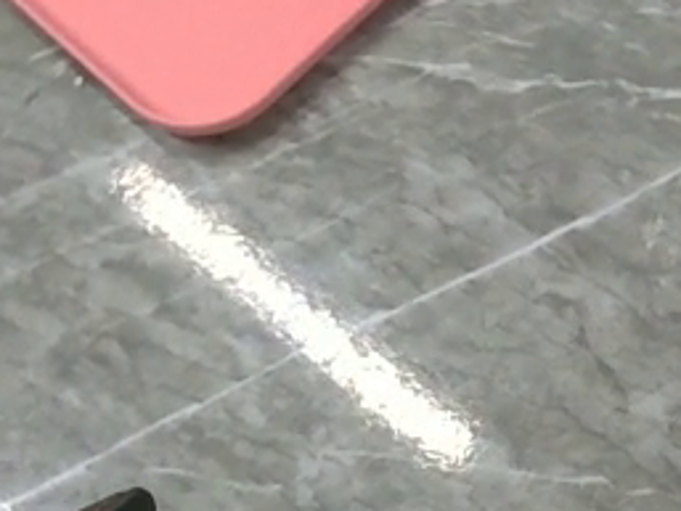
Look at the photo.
Estimate depth: pixel (67, 427). In inches, please.
Approximately 14.3 in.

Estimate depth: pixel (316, 9). In inches, please.
Approximately 16.2 in.

Estimate depth: pixel (647, 467). In inches, please.
Approximately 12.6 in.

Estimate depth: pixel (276, 430). In inches, please.
Approximately 13.8 in.

Estimate depth: pixel (255, 27). In inches, please.
Approximately 16.2 in.

Estimate depth: pixel (465, 162). In inches, please.
Approximately 14.8 in.

